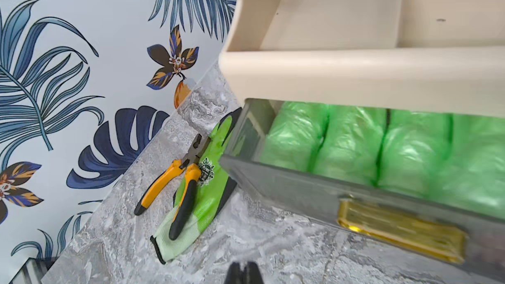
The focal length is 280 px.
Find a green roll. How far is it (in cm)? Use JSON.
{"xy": [347, 160], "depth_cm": 15.3}
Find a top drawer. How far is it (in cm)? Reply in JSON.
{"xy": [503, 26], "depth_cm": 12.5}
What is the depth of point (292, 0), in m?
0.195
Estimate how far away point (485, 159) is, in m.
0.117
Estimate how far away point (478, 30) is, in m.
0.130
